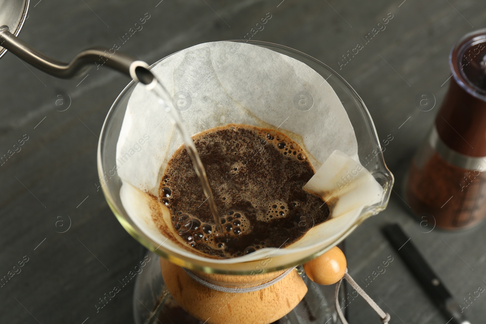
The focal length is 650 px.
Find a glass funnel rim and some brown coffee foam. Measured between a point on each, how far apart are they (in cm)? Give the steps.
Glass funnel rim: pixel (252, 264), depth ≈ 27.9 cm
Brown coffee foam: pixel (241, 192), depth ≈ 33.7 cm
Offset across the image ≈ 2.8 cm
Depth offset = 33.7 − 27.9 = 5.8 cm
Distance = √(offset across the image² + depth offset²) = √(2.8² + 5.8²) = 6.4 cm
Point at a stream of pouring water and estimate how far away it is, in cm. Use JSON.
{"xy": [189, 148], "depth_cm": 29.2}
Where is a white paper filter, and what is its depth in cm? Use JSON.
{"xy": [252, 104], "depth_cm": 35.1}
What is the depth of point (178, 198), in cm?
33.2
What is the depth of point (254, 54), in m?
0.339
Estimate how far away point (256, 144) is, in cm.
35.0
